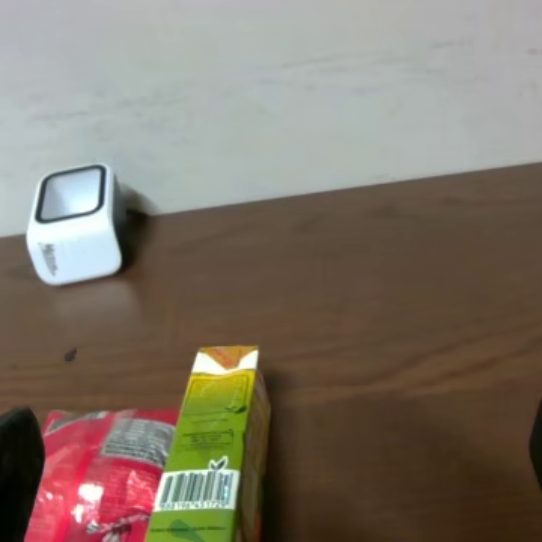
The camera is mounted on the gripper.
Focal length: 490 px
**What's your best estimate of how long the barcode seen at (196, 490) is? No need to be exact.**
approx. 3 cm

